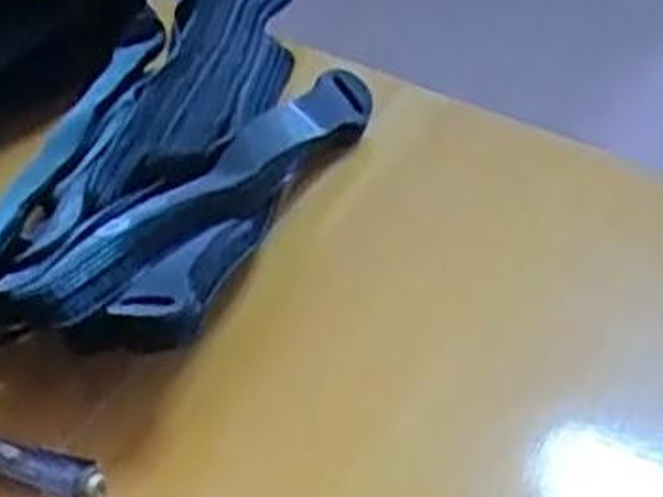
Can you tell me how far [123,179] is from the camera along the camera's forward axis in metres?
0.41

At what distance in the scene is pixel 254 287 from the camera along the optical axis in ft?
1.40

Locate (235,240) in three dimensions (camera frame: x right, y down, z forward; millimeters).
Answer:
(-36, -3, 403)

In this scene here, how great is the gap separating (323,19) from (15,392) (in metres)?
1.05

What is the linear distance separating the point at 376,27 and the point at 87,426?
106.9cm

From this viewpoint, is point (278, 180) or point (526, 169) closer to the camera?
point (278, 180)

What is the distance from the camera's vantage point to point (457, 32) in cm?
132.4

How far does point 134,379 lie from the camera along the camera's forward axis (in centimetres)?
39.0

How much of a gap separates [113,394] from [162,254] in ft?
0.18

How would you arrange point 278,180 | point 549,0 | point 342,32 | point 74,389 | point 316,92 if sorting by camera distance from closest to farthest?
point 74,389 < point 278,180 < point 316,92 < point 549,0 < point 342,32

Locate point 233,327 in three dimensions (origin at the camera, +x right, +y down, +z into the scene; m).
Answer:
(-0.038, 0.031, 0.418)

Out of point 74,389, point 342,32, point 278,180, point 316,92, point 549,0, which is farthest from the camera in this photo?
point 342,32

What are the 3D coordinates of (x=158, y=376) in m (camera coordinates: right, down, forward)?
(-0.063, 0.047, 0.394)

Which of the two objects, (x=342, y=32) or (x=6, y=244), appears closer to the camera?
(x=6, y=244)

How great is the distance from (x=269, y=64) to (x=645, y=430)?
0.24 m

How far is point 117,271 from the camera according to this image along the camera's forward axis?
0.37 m

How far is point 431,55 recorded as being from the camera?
1.39m

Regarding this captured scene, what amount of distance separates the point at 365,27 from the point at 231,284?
101.4cm

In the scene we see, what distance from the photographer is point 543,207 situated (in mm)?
489

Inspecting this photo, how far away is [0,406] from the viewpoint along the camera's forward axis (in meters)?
0.39

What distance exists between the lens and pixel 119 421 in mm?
391

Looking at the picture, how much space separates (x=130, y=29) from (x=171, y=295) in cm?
18.5

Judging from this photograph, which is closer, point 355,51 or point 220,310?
point 220,310
